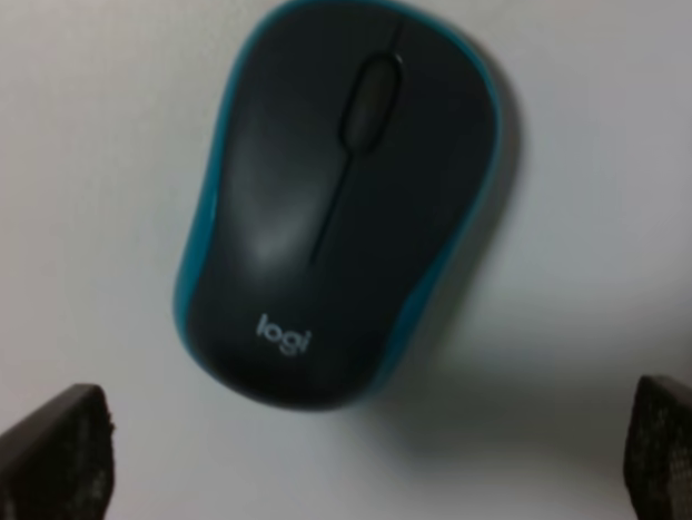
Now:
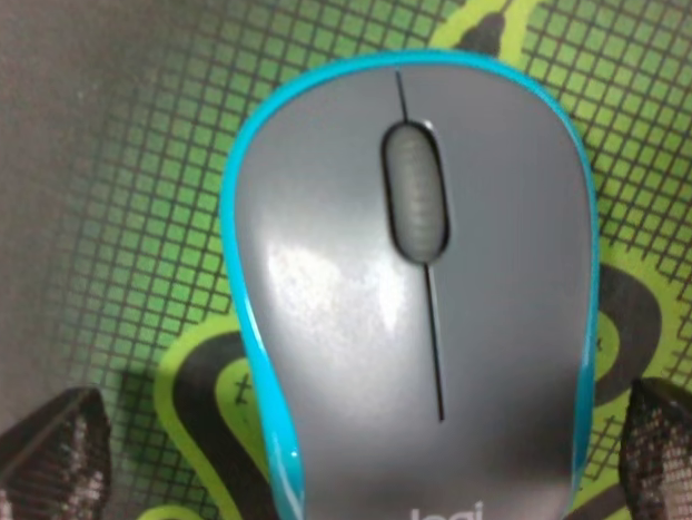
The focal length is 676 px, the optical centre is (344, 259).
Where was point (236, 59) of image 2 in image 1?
out of view
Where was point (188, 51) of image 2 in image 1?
out of view
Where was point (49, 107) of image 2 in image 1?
out of view
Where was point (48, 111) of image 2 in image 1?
out of view
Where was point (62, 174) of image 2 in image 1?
out of view
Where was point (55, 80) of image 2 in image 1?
out of view
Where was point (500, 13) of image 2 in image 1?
out of view
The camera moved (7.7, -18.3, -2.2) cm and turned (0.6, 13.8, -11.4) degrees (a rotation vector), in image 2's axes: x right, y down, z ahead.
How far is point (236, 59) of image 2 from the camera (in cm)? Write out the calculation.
Match in image 1: out of view, so can't triangulate
Estimated depth ≈ 11.3 cm
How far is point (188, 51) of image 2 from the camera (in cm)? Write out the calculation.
Match in image 1: out of view, so can't triangulate
Estimated depth ≈ 11.2 cm
